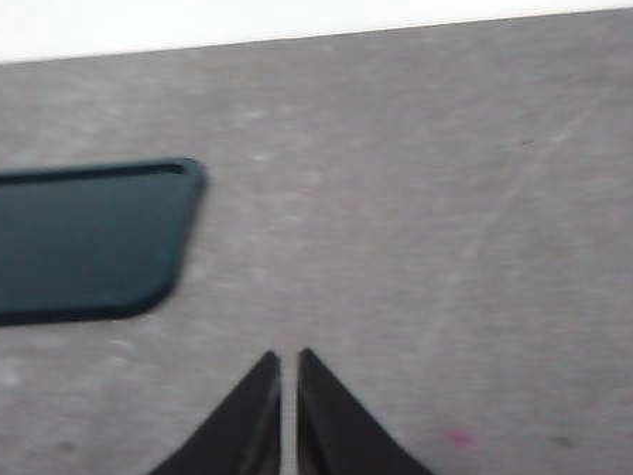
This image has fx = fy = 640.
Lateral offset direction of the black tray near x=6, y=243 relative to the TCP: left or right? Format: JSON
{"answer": "left"}
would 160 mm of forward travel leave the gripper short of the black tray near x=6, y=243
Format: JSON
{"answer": true}
